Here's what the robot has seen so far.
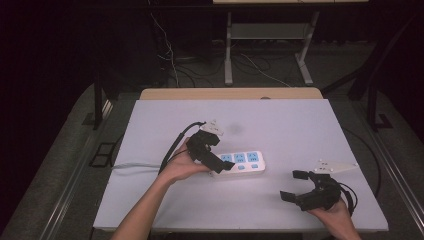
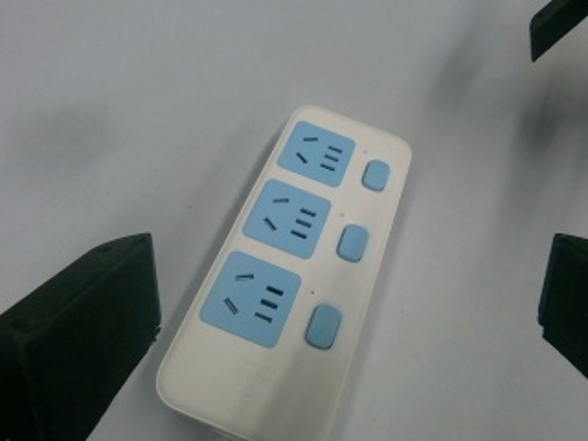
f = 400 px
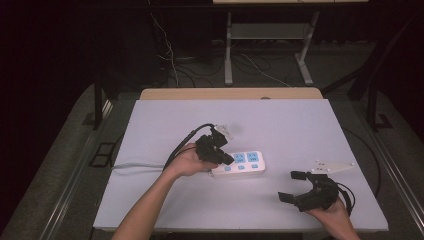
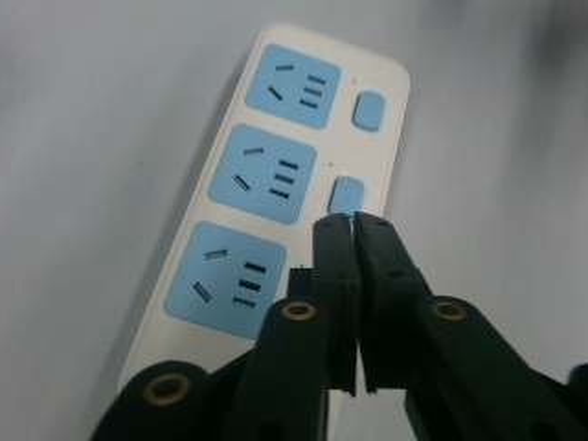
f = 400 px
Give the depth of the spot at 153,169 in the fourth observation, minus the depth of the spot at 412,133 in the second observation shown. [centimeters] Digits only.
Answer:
-8.0
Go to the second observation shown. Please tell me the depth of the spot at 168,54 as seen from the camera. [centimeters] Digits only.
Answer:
27.4
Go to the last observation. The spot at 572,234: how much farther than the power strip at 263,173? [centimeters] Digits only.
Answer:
4.2
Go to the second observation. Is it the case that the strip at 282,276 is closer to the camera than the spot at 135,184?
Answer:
yes
